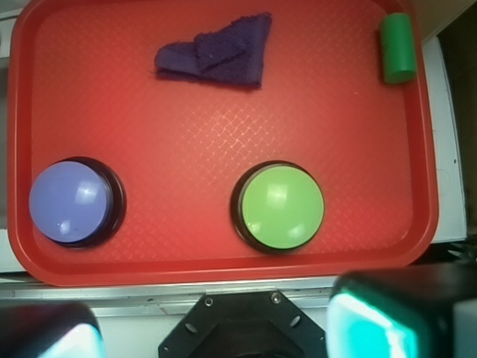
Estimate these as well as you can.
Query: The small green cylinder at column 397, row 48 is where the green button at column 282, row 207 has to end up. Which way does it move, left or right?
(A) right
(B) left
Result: A
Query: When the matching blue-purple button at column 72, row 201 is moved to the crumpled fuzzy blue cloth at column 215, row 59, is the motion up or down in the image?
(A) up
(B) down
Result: A
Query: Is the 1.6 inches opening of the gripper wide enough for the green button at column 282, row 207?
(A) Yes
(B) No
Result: B
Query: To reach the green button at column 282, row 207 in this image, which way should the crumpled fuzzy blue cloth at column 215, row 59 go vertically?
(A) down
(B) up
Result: A
